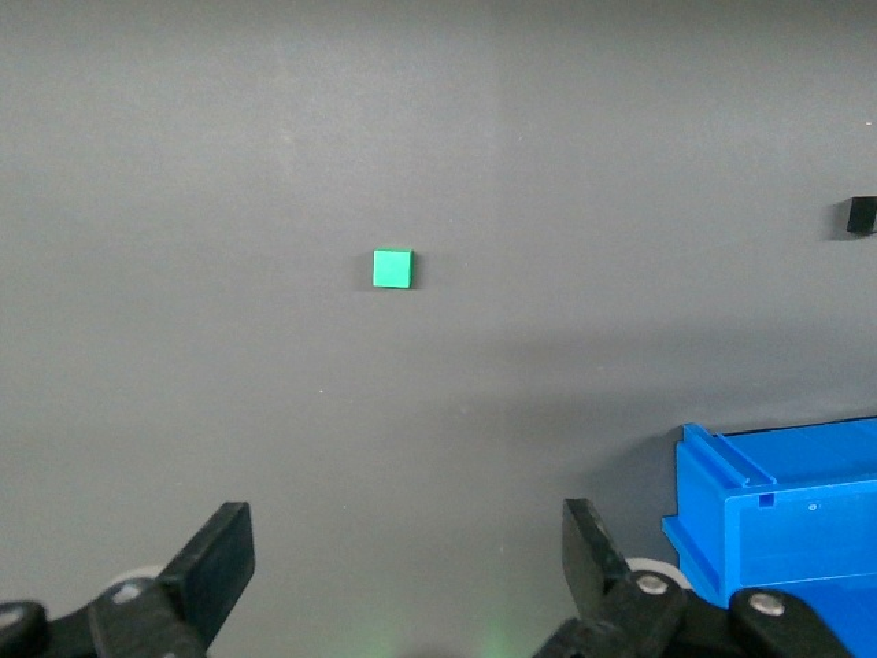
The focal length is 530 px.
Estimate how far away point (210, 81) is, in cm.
51.5
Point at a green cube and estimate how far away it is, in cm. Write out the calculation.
Position in the image: (393, 263)
Edges: (374, 268), (411, 268)
Apparent size = 411 - 374 = 37 px
Actual size ~ 3.7 cm
Distance = focal length * actual size / apparent size = 530 * 3.7 / 37 = 53.0 cm
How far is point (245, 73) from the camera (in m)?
0.513
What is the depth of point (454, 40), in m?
0.504
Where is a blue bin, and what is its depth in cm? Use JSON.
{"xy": [742, 513], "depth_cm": 45.2}
